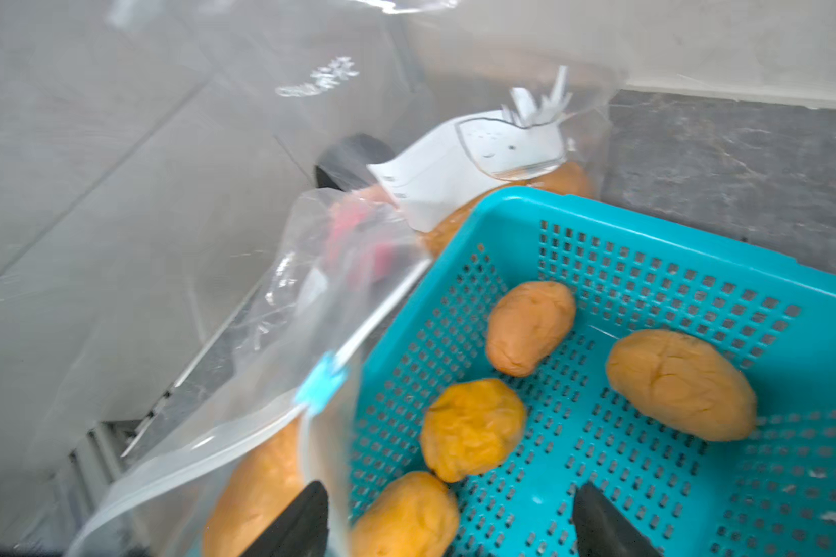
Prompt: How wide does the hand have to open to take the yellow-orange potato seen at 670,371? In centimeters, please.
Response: 5.9cm

